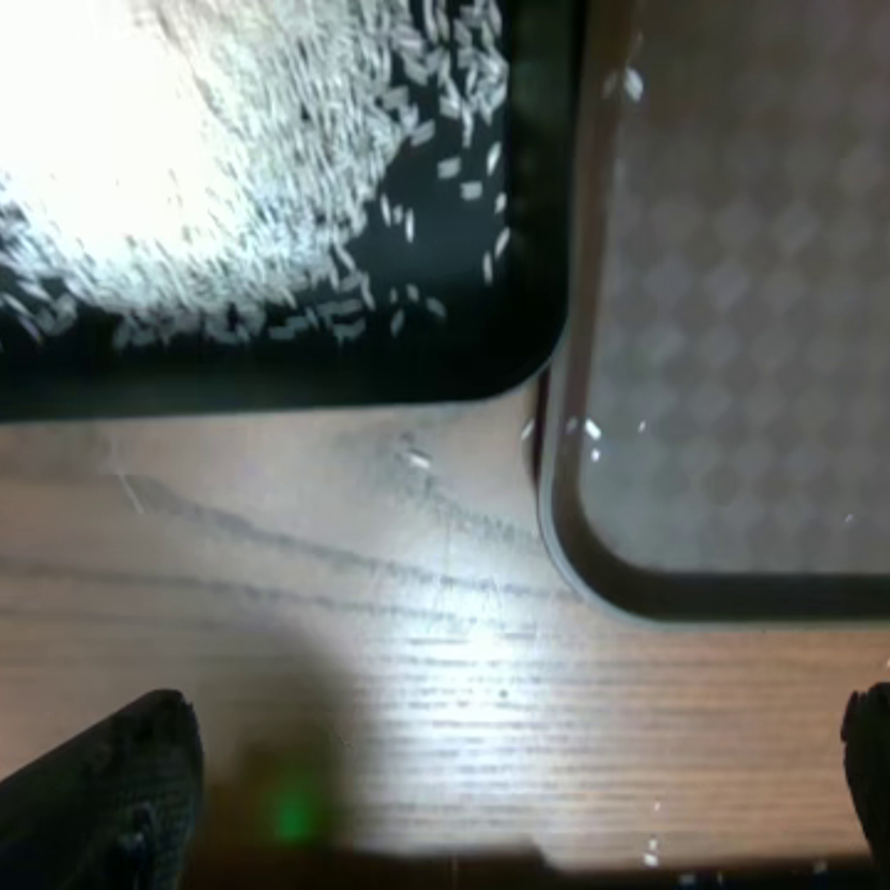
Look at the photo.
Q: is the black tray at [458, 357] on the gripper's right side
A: No
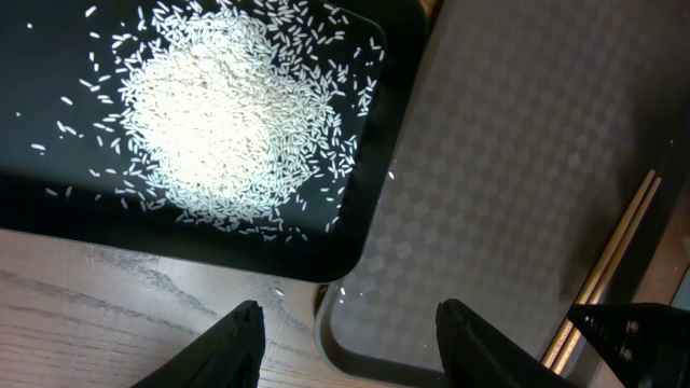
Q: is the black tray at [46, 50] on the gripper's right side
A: No
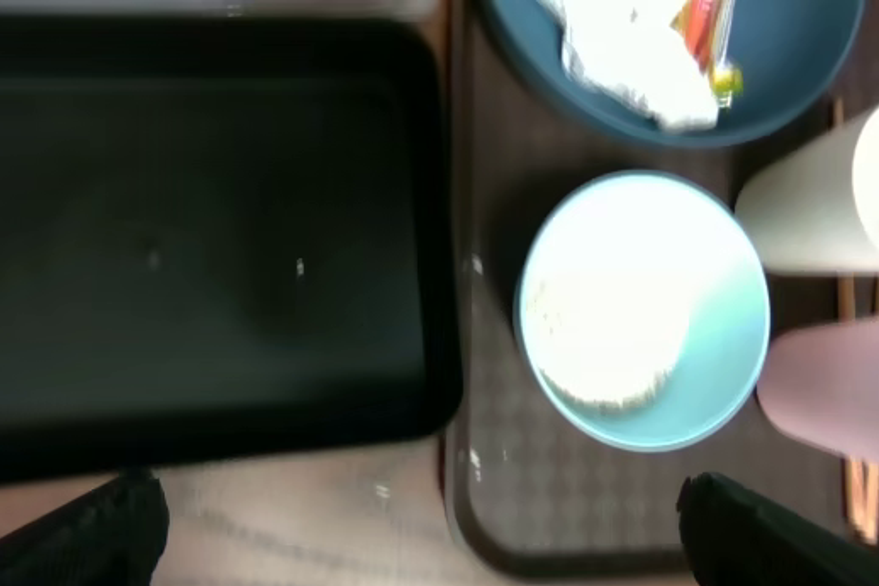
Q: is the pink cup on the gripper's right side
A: Yes
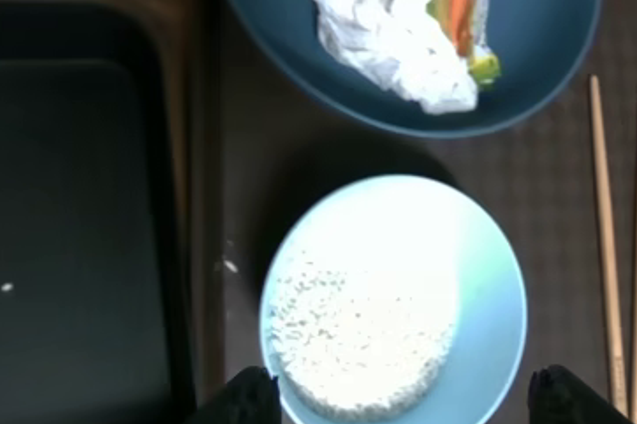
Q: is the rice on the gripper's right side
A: No
